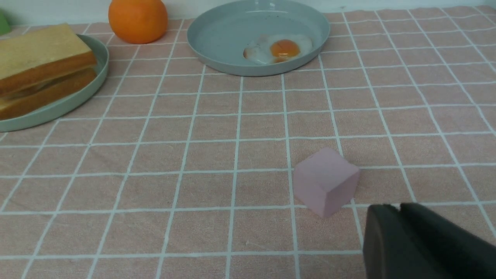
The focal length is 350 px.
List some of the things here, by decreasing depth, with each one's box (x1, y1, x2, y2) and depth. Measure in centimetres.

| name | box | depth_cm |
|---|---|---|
| green object | [0, 10, 11, 36] | 52.8 |
| light blue plate | [187, 0, 331, 76] | 49.3 |
| orange fruit | [108, 0, 168, 44] | 45.9 |
| fried egg | [243, 34, 313, 65] | 44.6 |
| green object | [0, 35, 109, 132] | 36.6 |
| sandwich | [0, 24, 97, 120] | 34.7 |
| pink cube | [293, 148, 360, 218] | 25.0 |

